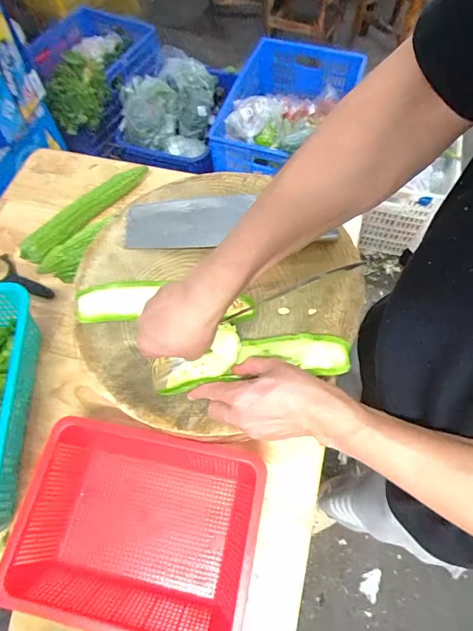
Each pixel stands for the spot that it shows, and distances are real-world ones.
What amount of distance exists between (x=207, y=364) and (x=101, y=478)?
0.902 feet

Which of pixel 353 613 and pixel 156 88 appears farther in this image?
pixel 156 88

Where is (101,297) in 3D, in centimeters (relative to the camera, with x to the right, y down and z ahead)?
(-18.1, -2.5, 49.0)

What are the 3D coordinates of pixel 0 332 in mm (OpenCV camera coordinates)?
(-418, 29, 647)

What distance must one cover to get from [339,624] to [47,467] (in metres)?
1.078

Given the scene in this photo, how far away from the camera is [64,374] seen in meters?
0.637

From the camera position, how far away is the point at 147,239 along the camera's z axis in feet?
1.856

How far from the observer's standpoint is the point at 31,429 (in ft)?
1.957

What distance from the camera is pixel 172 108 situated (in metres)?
1.649

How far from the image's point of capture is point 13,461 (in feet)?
1.723

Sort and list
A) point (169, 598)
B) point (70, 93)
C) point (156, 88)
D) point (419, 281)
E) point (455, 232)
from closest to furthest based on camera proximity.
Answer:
point (455, 232) < point (419, 281) < point (169, 598) < point (70, 93) < point (156, 88)

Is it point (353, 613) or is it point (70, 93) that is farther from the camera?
point (70, 93)

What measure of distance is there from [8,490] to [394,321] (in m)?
0.550

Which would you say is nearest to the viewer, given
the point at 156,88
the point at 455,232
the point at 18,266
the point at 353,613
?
the point at 455,232

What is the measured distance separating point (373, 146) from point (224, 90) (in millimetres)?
1885

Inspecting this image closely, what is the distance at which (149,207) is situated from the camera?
0.590m

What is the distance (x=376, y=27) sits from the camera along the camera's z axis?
2216 millimetres

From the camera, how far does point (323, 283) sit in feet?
1.705

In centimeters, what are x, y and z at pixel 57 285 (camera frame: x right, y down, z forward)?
(-35.3, -5.9, 72.2)

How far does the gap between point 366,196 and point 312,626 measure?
51.14 inches

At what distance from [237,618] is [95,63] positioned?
7.067 ft

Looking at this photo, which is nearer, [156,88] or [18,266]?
[18,266]

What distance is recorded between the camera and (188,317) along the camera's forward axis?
0.332 metres
